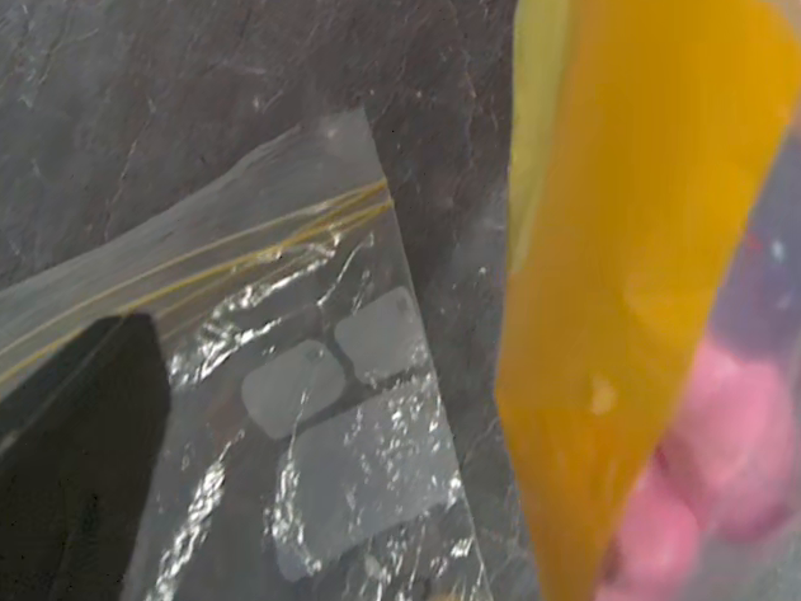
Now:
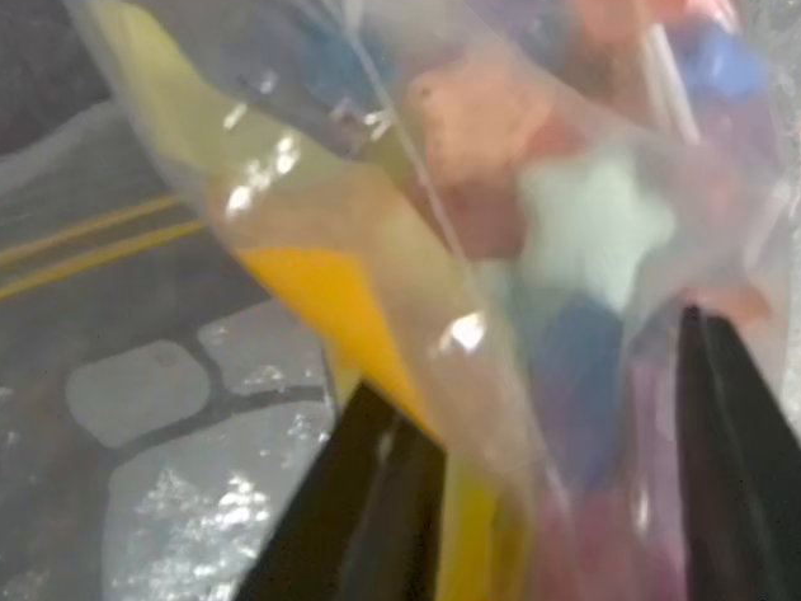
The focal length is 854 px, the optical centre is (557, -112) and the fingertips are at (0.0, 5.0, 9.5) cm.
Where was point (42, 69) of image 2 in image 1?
[215, 158]
